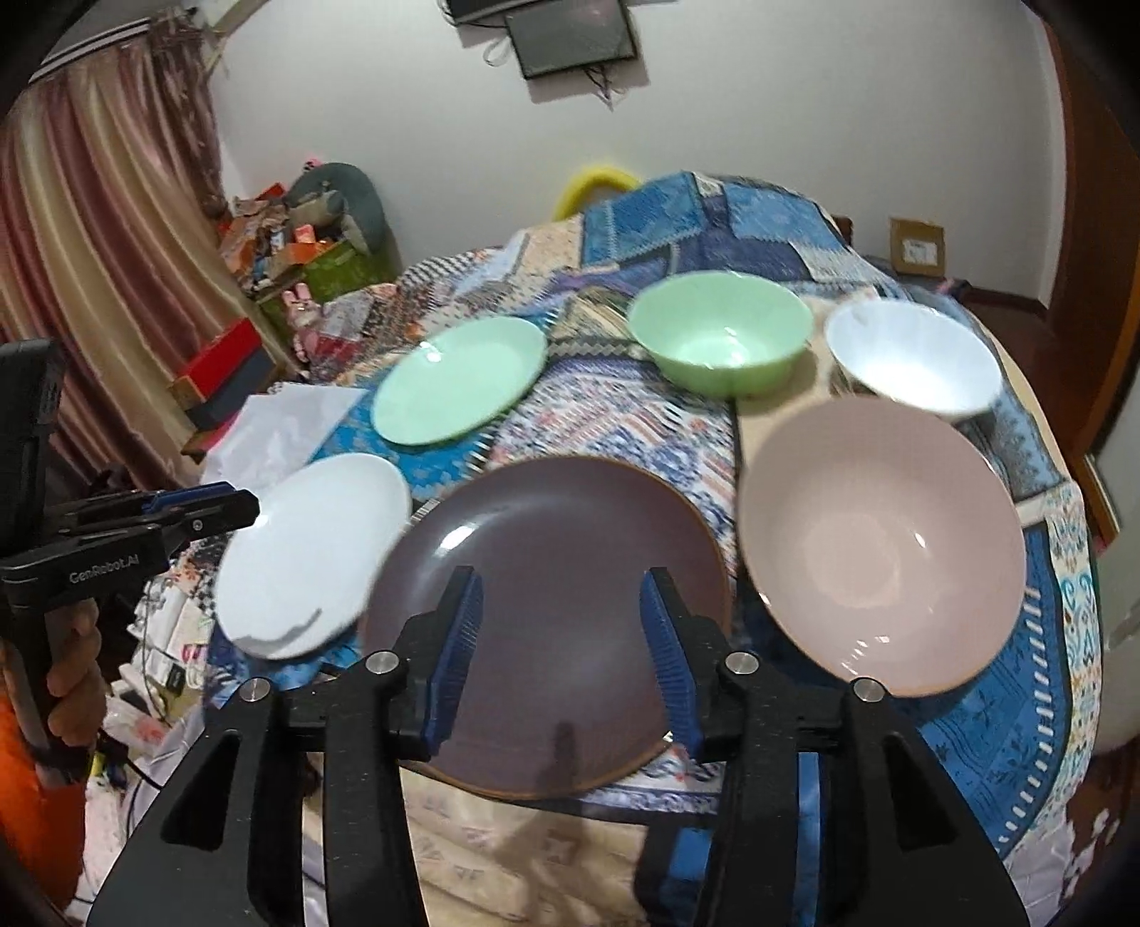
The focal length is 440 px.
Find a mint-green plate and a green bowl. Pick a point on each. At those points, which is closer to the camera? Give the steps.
Mint-green plate: at (472, 371), depth ~ 42.9 cm
Green bowl: at (722, 333), depth ~ 35.5 cm
Comparison: 35.5 < 42.9
Answer: green bowl
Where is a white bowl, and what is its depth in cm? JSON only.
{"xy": [908, 352], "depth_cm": 26.1}
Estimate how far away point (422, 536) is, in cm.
25.8
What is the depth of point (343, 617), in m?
0.25
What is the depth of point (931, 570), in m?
0.17
